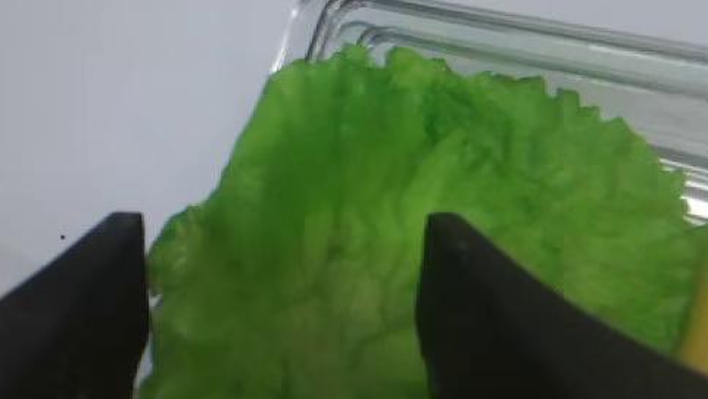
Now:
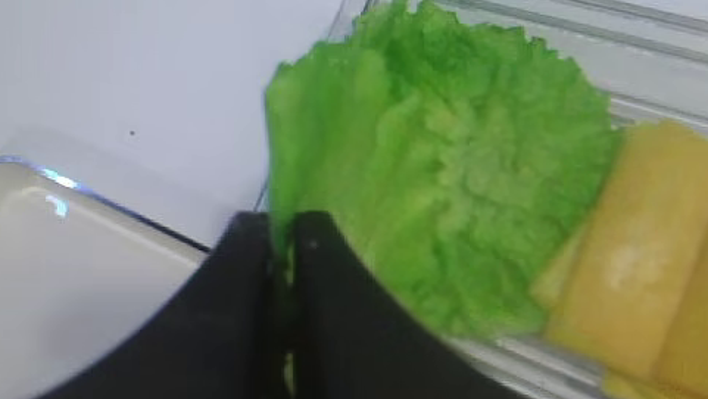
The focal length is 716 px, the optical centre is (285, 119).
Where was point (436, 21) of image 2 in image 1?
[416, 73]
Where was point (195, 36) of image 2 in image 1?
[129, 105]
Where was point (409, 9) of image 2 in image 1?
[375, 60]
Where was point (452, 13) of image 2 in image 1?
[440, 61]
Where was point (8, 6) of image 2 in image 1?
out of view
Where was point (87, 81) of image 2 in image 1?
[10, 172]
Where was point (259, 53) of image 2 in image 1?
[207, 122]
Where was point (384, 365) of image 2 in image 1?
on the gripper
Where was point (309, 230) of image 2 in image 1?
on the gripper
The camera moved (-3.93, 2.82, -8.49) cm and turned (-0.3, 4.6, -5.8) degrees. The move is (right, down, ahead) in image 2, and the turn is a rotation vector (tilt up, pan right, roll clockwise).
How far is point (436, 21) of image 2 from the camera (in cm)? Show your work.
In image 1: (416, 73)
Lens distortion: small
With the camera's turn undone = (416, 73) rotated by (0.3, -4.6, 5.8) degrees = (362, 80)
Shift in x = 362 - 436 = -74 px
Pixels from centre = 362 - 285 = 77 px
Depth = (focal length * move right - pixels from centre * move ahead) / shift = (716 * (-3.93) - 77 * (-8.49)) / (-74) = (-2813.88 - (-653.73)) / (-74) = -2160.15 / (-74) = 29.2 cm
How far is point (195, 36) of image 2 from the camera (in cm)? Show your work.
In image 1: (129, 105)
Lens distortion: small
With the camera's turn undone = (129, 105) rotated by (0.3, -4.6, 5.8) degrees = (70, 82)
Shift in x = 70 - 195 = -125 px
Pixels from centre = 70 - 285 = -215 px
Depth = (focal length * move right - pixels from centre * move ahead) / shift = (716 * (-3.93) - (-215) * (-8.49)) / (-125) = (-2813.88 - 1825.35) / (-125) = -4639.23 / (-125) = 37.1 cm
